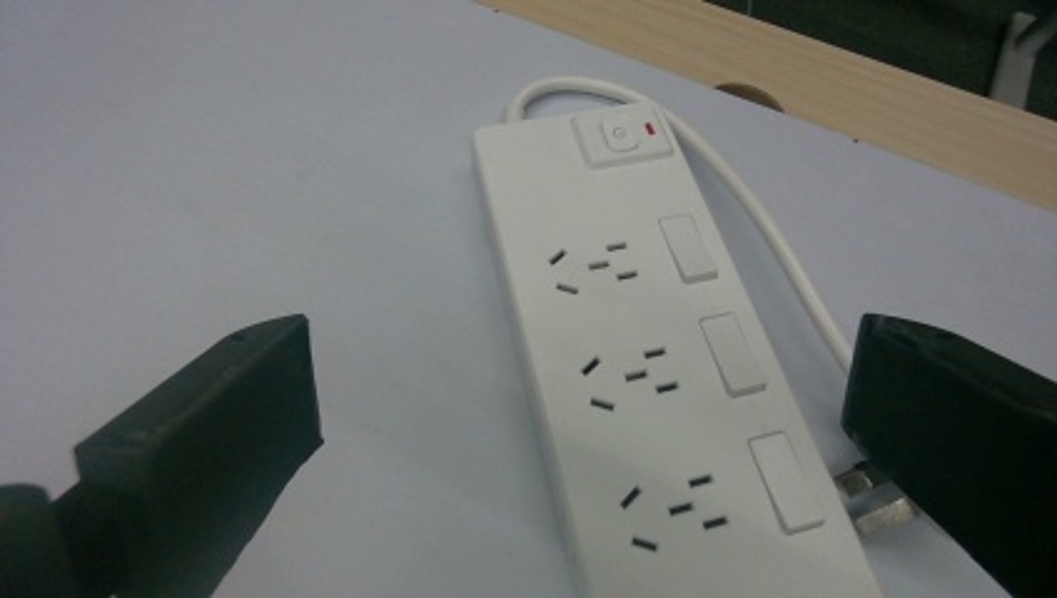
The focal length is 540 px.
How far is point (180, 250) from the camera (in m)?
0.23
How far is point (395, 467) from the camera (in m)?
0.19
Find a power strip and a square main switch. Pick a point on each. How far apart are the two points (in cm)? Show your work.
Power strip: at (649, 362), depth ≈ 18.4 cm
Square main switch: at (616, 140), depth ≈ 22.3 cm
Offset in the image plane ≈ 8.7 cm
Depth offset = 22.3 - 18.4 = 3.9 cm
Straight-line distance = √(offset in the image plane² + depth offset²) = √(8.7² + 3.9²) = 9.5 cm
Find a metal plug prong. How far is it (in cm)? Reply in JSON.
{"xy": [883, 517], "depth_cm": 18.2}
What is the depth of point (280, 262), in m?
0.23
